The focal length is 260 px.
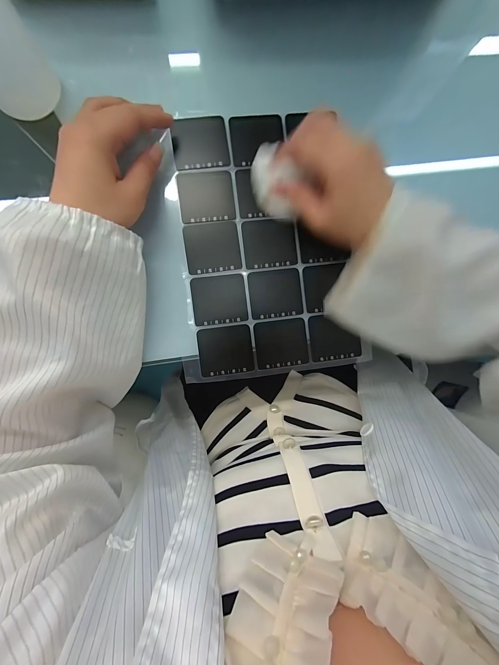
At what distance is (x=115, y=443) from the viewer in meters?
0.56

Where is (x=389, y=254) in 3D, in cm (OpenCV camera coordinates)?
(11.3, -6.3, 20.7)

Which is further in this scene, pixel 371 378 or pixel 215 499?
pixel 371 378

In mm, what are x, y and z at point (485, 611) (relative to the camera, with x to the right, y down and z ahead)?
(125, 148, 136)

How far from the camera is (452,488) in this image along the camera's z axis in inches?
8.31

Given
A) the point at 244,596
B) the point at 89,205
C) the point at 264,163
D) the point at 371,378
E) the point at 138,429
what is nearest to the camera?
the point at 244,596

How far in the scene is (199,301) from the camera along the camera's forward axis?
0.26 meters

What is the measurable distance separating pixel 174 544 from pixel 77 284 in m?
0.21

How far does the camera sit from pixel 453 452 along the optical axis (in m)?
0.24

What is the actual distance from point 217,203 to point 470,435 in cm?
33.4

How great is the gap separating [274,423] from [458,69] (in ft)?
4.35

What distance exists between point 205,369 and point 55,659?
0.656 ft

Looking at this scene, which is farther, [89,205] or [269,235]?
[269,235]

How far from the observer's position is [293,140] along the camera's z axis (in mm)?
216

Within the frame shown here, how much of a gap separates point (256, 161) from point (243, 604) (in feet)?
1.13

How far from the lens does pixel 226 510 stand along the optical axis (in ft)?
0.75

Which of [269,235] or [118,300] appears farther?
[269,235]

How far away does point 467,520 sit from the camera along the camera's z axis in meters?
0.19

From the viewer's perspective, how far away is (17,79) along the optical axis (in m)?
0.22

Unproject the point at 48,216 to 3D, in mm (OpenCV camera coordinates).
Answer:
(-147, -85, 187)

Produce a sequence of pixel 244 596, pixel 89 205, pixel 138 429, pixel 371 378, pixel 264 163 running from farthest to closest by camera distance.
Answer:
pixel 138 429 > pixel 371 378 > pixel 264 163 > pixel 89 205 > pixel 244 596

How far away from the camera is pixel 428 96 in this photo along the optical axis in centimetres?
100.7

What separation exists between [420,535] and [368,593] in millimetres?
50
